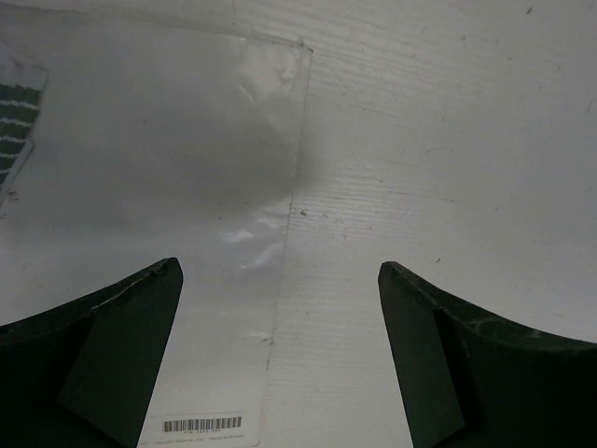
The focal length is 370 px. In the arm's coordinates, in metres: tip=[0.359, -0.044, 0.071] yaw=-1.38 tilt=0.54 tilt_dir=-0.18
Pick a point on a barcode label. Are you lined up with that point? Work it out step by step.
Barcode label: pixel (201, 425)
Going straight down, the gripper lands at: (261, 224)
Gap right in the image ~ -0.045 m
Gap up in the image ~ -0.151 m
Image right, in the arm's axes = (cos(yaw), sin(yaw)) = (cos(-1.38), sin(-1.38)) = (0.190, -0.982)
Image up, in the arm's axes = (-sin(yaw), cos(yaw)) = (0.982, 0.190)
Move = gap right * image right + gap up * image up = -0.045 * (0.190, -0.982) + (-0.151) * (0.982, 0.190) = (-0.157, 0.015) m
Target = tip + move = (0.359, -0.044) + (-0.157, 0.015) = (0.202, -0.029) m
Distance to move = sqrt((-0.157)**2 + 0.015**2) = 0.158 m
Lined up (within 0.02 m)? 0.158 >= 0.02, so no
